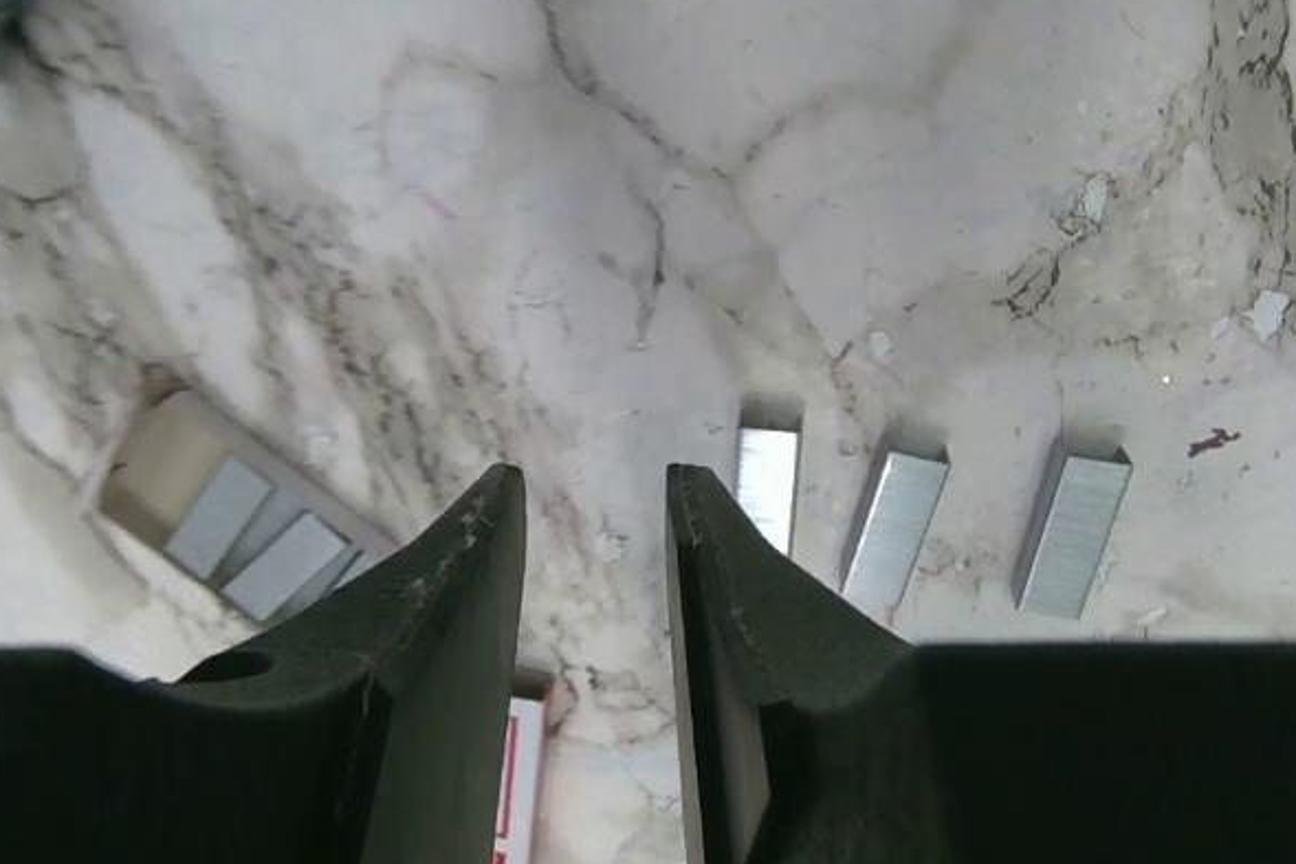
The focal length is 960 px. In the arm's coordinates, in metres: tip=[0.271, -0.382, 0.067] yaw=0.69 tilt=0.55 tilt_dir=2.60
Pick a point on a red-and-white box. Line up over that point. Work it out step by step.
Red-and-white box: at (531, 720)
Where the gripper would land: (656, 380)
Offset right in the picture ≈ -0.029 m
Offset up in the picture ≈ -0.085 m
Picture right, in the arm's axes = (cos(yaw), sin(yaw)) = (cos(0.69), sin(0.69)) = (0.771, 0.637)
Picture up, in the arm's axes = (-sin(yaw), cos(yaw)) = (-0.637, 0.771)
Move = offset right × picture right + offset up × picture up = -0.029 × (0.771, 0.637) + (-0.085) × (-0.637, 0.771) = (0.032, -0.084) m
Goal = tip + move = (0.271, -0.382) + (0.032, -0.084) = (0.303, -0.466) m
Length of the move = √(0.032² + (-0.084)²) = 0.090 m
Lined up already (within 0.02 m)? 0.090 ≥ 0.02, so no
